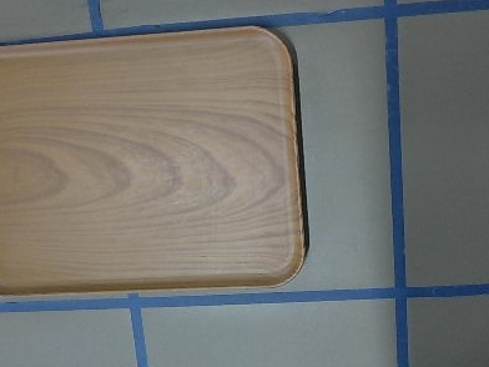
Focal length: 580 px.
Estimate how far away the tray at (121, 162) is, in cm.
51.7
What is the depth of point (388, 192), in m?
0.50
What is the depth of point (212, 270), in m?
0.52
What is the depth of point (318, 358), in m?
0.53
